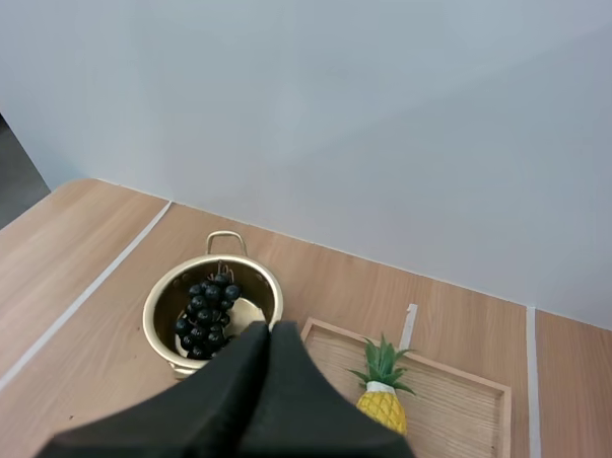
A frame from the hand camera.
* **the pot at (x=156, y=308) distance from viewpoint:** 475 millimetres
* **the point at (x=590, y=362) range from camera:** 504 millimetres
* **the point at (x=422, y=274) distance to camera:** 600 millimetres
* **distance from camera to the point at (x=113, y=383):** 471 millimetres
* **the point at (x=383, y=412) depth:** 392 millimetres
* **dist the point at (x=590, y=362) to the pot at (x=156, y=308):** 562 millimetres
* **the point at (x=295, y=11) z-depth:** 402 millimetres
